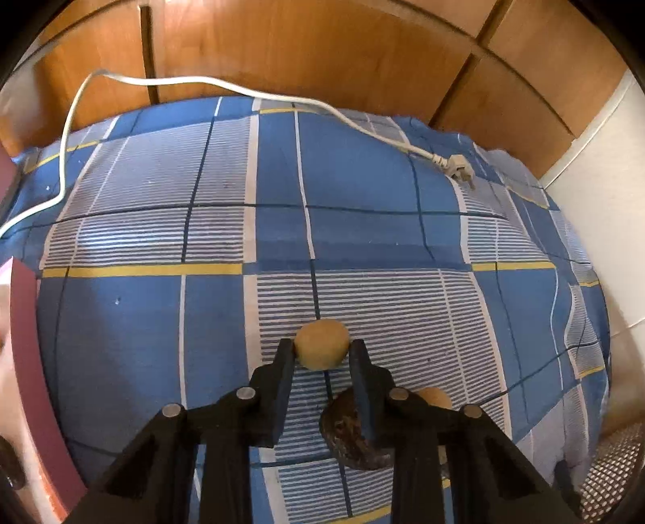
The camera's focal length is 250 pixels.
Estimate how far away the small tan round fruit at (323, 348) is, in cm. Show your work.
Actual size ≈ 2.5 cm
Opposite edges: (317, 320), (328, 370)
Size in pixels = √((328 - 317)² + (370 - 320)²) = 51 px
Depth = focal length · actual size / size in pixels = 250 · 2.5 / 51 = 12.3 cm
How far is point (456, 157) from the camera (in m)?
0.214
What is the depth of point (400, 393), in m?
0.073
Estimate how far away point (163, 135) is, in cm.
16.7
